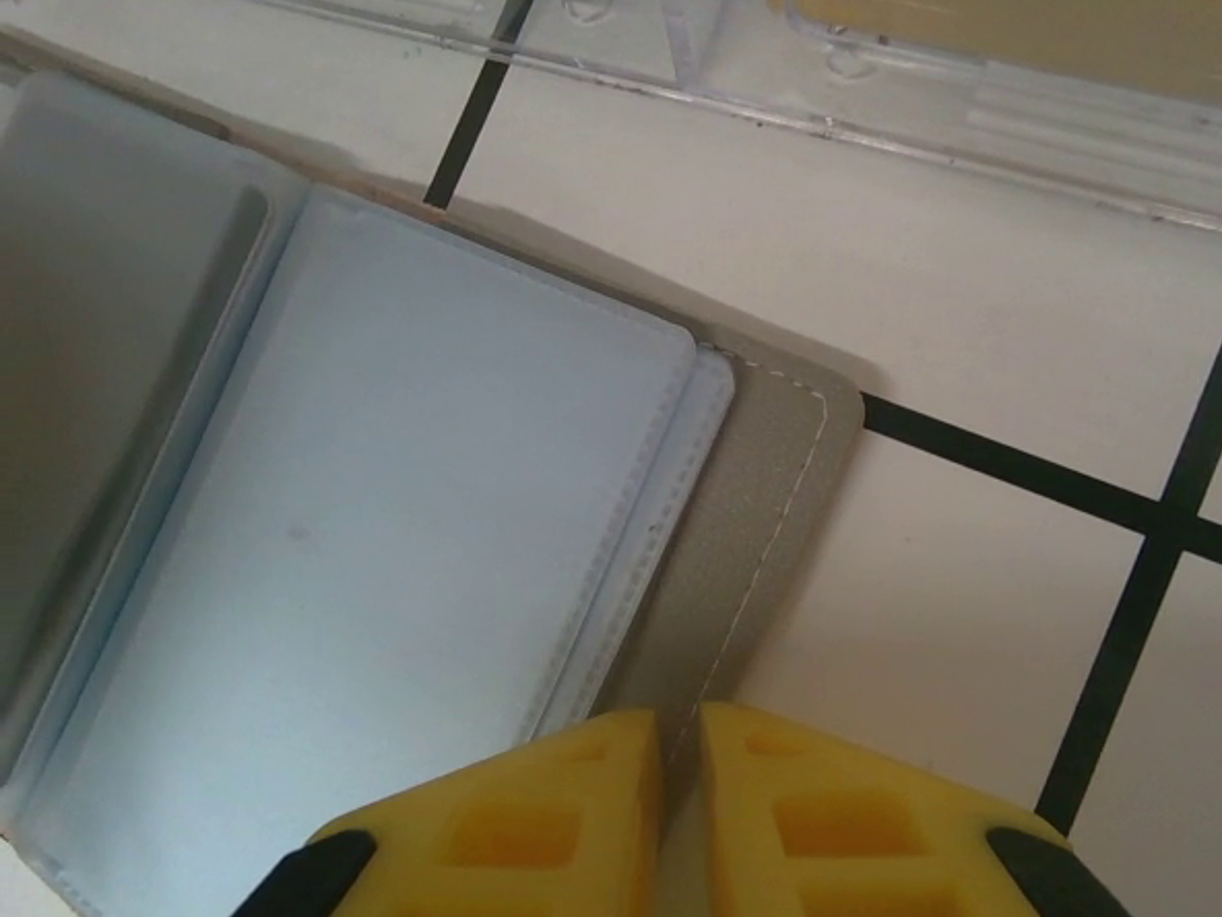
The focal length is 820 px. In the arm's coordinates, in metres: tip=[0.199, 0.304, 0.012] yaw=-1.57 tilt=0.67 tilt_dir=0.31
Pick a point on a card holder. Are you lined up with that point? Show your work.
Card holder: at (744, 502)
Spot straight below the gripper: (678, 747)
Gap right in the picture ≈ 0.008 m
Gap up in the picture ≈ 0.028 m
Picture right, in the arm's axes = (cos(yaw), sin(yaw)) = (cos(-1.57), sin(-1.57)) = (0.001, -1.000)
Picture up, in the arm's axes = (-sin(yaw), cos(yaw)) = (1.000, 0.001)
Move = gap right × picture right + gap up × picture up = 0.008 × (0.001, -1.000) + 0.028 × (1.000, 0.001) = (0.028, -0.008) m
Goal = tip + move = (0.199, 0.304) + (0.028, -0.008) = (0.227, 0.296) m
Length of the move = √(0.028² + (-0.008)²) = 0.029 m
Lined up (within 0.02 m)? 0.029 ≥ 0.02, so no
